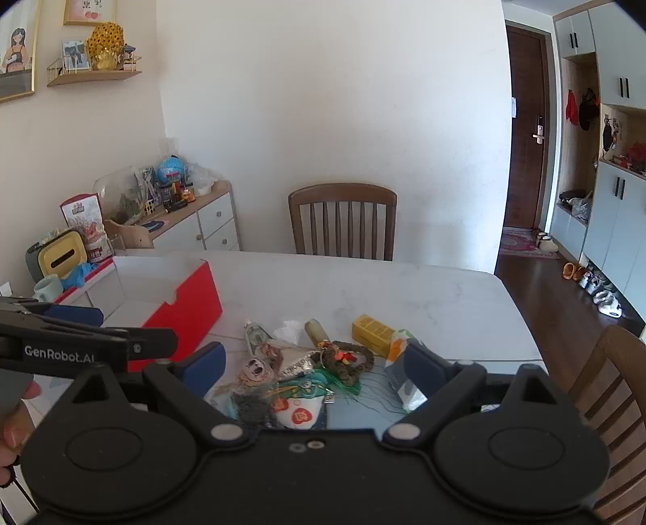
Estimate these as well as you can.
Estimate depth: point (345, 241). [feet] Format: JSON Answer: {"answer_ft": 4.4}
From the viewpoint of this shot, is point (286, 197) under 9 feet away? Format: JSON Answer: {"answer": true}
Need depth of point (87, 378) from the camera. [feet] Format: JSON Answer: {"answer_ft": 0.2}
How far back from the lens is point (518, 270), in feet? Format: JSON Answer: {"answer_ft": 6.6}
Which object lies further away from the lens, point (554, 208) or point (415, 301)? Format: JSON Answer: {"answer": "point (554, 208)"}
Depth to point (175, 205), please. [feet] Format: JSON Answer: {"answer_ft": 3.6}
